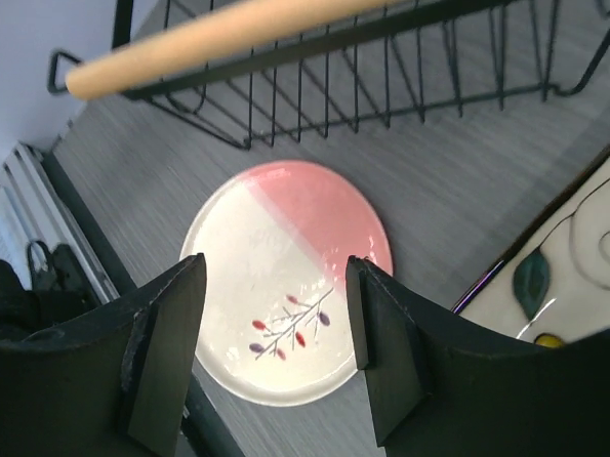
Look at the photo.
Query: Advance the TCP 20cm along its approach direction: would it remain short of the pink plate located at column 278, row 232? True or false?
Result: False.
